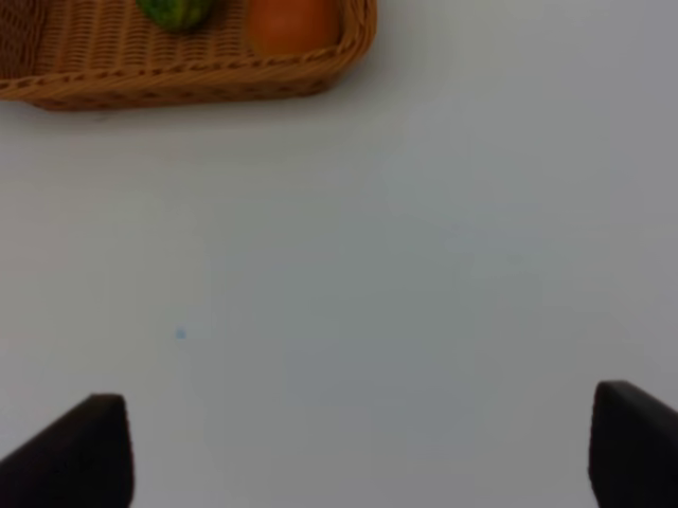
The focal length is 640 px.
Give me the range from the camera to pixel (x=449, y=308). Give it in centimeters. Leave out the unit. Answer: 40.8
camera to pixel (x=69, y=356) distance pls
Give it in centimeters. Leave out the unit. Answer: 41.9
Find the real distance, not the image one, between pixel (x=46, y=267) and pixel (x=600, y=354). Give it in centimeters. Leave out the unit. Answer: 36.8
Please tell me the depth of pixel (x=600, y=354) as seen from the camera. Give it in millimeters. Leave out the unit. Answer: 388
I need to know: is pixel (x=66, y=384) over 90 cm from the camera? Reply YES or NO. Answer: NO
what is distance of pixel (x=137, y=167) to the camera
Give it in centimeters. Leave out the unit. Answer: 47.3
